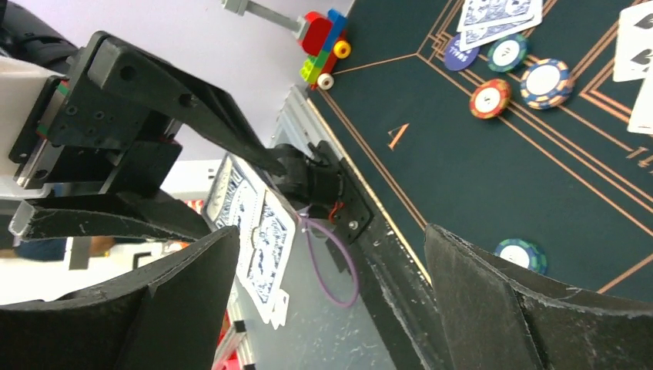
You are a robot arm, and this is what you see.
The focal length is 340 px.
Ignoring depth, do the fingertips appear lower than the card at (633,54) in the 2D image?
Yes.
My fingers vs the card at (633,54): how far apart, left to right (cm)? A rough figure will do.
25 centimeters right.
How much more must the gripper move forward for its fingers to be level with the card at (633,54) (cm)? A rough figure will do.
19 centimeters.
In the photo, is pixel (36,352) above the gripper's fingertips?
No.
